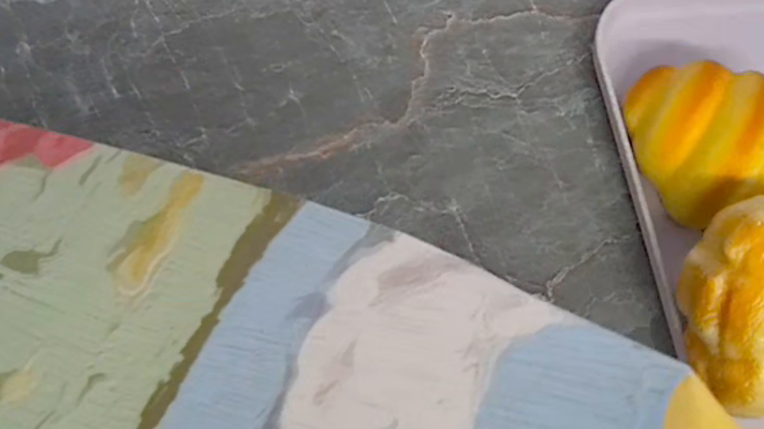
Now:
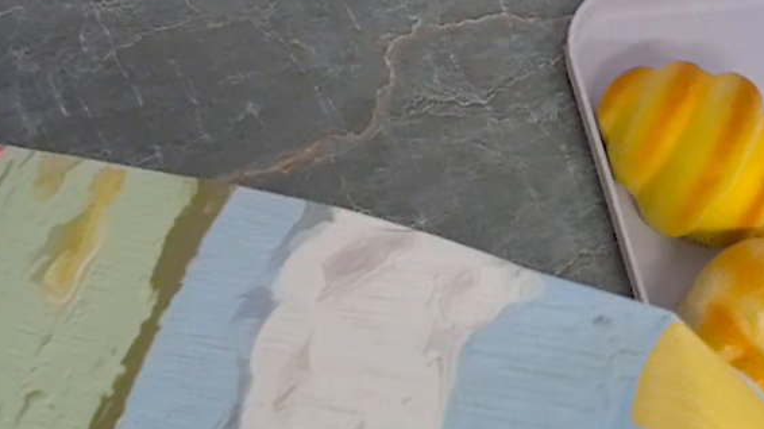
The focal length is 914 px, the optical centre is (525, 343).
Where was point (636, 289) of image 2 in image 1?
[657, 278]
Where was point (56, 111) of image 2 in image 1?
[107, 93]
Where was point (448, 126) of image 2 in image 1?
[480, 117]
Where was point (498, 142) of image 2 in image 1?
[527, 134]
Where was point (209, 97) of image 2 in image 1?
[253, 84]
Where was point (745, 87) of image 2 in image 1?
out of view
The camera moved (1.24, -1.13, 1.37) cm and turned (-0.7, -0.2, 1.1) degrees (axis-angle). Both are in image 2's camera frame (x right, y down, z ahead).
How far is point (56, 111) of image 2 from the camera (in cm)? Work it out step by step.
Match in image 1: (107, 93)
Lens distortion: small, but non-square pixels can throw off triangulation
Estimated depth ≈ 34.4 cm
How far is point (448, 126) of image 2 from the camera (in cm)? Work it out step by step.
Match in image 1: (480, 117)
Lens distortion: small, but non-square pixels can throw off triangulation
Estimated depth ≈ 38.8 cm
